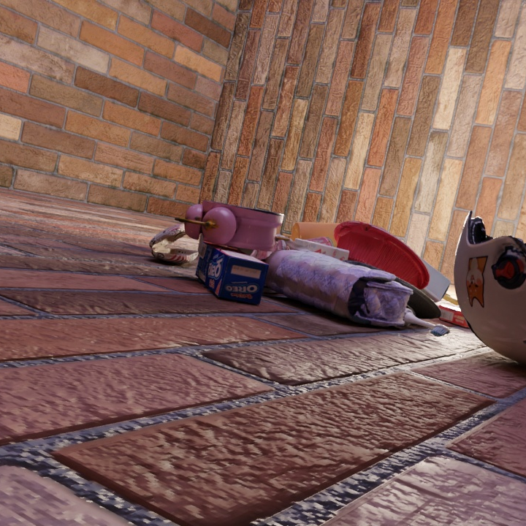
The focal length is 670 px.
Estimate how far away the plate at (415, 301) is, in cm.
104.5
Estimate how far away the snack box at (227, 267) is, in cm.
91.3
